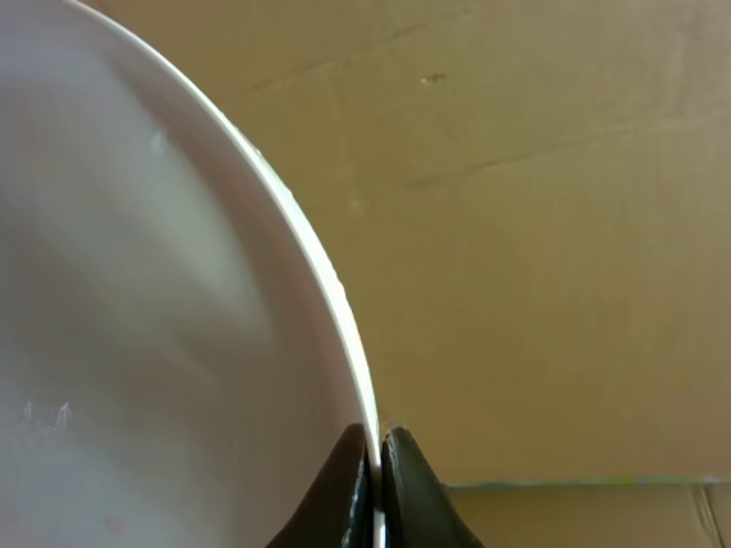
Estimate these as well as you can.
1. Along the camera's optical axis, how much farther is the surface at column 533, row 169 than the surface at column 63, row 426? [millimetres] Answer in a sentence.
The gap is 215 mm.
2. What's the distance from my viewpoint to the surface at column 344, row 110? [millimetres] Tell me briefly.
Approximately 371 mm.
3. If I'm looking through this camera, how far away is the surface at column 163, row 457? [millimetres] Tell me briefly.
Roughly 121 mm from the viewpoint.
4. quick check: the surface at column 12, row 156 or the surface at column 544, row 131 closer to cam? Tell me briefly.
Closer: the surface at column 12, row 156
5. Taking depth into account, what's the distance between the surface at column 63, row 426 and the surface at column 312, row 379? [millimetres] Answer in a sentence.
My estimate is 76 mm.
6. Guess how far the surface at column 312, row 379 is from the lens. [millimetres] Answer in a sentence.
Its depth is about 105 mm.
